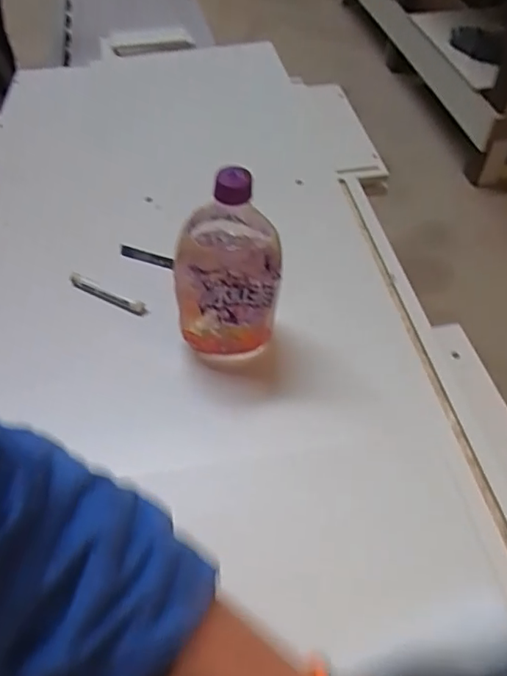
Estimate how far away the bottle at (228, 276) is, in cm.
49.2
